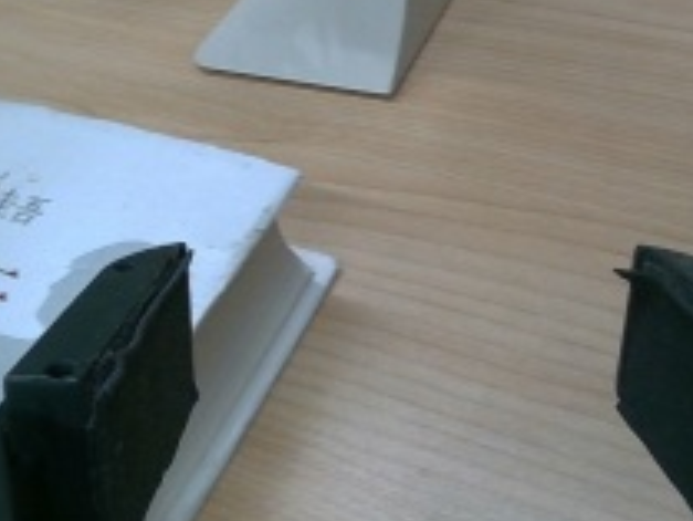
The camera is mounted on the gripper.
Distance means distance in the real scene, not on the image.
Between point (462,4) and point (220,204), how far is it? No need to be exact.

That's roughly 6 in.

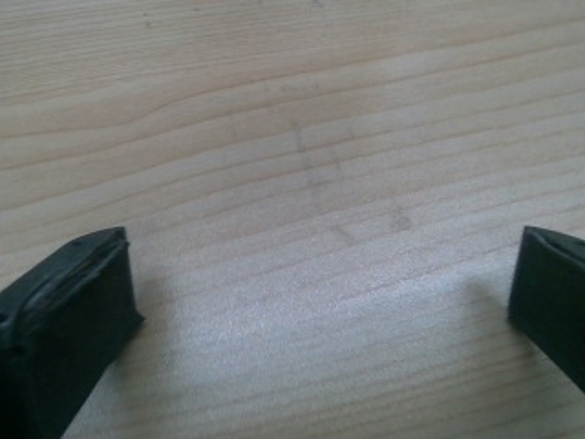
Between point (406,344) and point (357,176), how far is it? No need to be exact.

That's roughly 2 in.

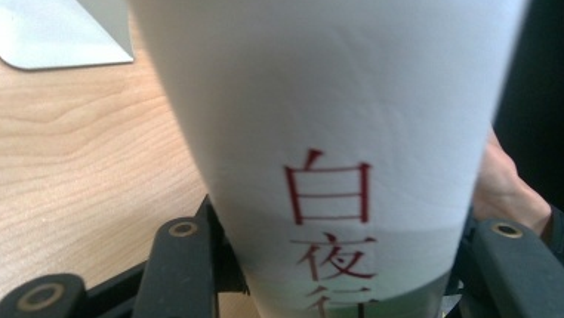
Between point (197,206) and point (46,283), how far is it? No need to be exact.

That's roughly 6 in.

